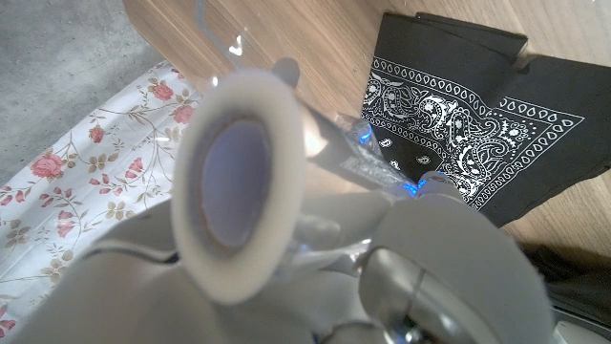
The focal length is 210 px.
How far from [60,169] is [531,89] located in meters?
0.907

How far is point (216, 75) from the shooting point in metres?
0.535

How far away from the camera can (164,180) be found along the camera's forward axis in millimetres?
623

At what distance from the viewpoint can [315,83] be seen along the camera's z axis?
0.375 metres

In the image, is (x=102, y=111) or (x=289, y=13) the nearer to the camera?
(x=289, y=13)

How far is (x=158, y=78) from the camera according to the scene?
63.5cm

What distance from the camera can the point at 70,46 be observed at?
49.7cm

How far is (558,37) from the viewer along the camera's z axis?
0.619 feet

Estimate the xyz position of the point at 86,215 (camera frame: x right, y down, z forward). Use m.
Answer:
(-0.556, 0.083, 0.529)

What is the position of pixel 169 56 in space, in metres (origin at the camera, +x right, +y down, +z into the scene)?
(-0.389, -0.315, 0.590)

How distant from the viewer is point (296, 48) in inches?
13.55

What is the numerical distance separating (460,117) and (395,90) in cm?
8.9

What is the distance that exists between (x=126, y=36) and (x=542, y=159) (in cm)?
94.3

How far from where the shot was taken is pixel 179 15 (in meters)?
0.444

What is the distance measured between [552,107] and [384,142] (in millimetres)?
198

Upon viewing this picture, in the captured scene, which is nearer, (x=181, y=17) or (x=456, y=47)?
(x=456, y=47)

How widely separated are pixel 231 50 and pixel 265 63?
8.8 cm

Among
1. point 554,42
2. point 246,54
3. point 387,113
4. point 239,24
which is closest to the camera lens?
point 554,42

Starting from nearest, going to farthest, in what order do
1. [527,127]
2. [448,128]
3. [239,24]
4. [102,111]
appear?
[527,127] → [448,128] → [239,24] → [102,111]

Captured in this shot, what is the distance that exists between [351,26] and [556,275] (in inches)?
18.88

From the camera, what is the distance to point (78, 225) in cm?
52.3

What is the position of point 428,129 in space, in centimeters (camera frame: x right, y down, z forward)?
(17.9, -6.9, 31.9)

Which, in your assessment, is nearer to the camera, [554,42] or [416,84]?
[554,42]
